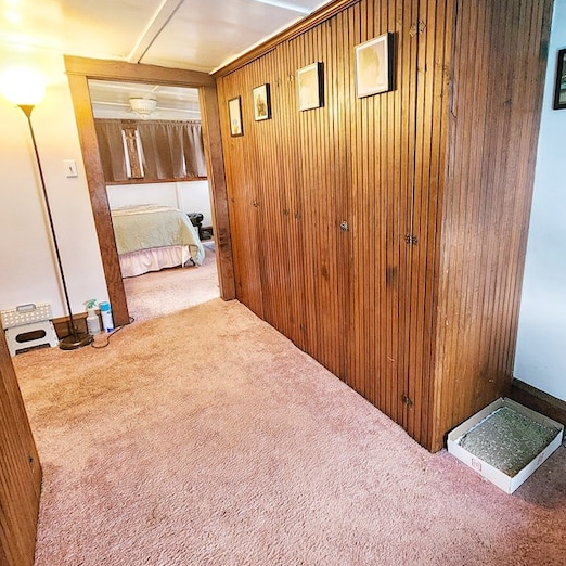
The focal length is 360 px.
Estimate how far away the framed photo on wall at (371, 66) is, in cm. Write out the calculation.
Edge pixels: (373, 38), (373, 95)
True size ≈ 26.8 cm
Size in the image = 95 − 38 = 57 px
Depth = focal length × true size ÷ size in the image = 360 × 26.8 ÷ 57 = 169.3 cm
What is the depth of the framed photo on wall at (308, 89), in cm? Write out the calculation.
Edge pixels: (309, 64), (311, 110)
True size ≈ 26.7 cm
Size in the image = √((311 − 309)² + (110 − 64)²) = 46 px
Depth = focal length × true size ÷ size in the image = 360 × 26.7 ÷ 46 = 209.0 cm
